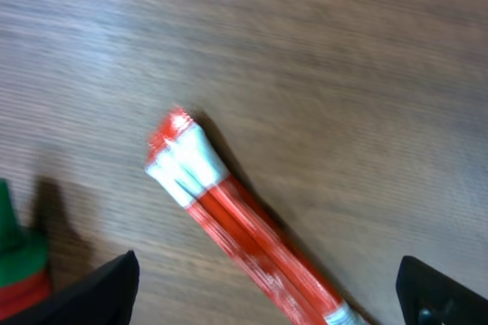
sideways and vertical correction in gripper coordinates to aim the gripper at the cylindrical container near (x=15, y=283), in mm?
Move the gripper 112 millimetres left and 32 millimetres down.
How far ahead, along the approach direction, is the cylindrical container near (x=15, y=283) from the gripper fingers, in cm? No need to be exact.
Estimated 2 centimetres.
